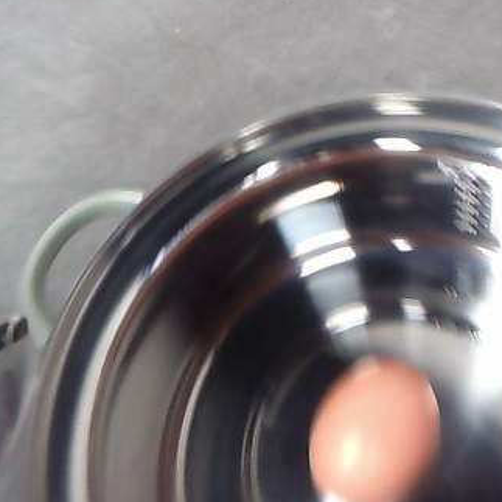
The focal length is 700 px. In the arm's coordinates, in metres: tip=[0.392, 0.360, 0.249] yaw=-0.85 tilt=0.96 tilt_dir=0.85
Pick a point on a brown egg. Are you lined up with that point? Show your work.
Brown egg: pixel (375, 434)
Where the gripper would land if lowered straight down: (345, 493)
Error right in the image ≈ 0.012 m
Error up in the image ≈ 0.019 m
Image right, in the arm's axes = (cos(yaw), sin(yaw)) = (cos(-0.85), sin(-0.85)) = (0.660, -0.751)
Image up, in the arm's axes = (-sin(yaw), cos(yaw)) = (0.751, 0.660)
Move = error right · image right + error up · image up = 0.012 · (0.660, -0.751) + 0.019 · (0.751, 0.660) = (0.022, 0.004) m
Target = tip + move = (0.392, 0.360) + (0.022, 0.004) = (0.414, 0.364) m
Distance to move = √(0.022² + 0.004²) = 0.022 m
Lined up (within 0.02 m)? 0.022 ≥ 0.02, so no
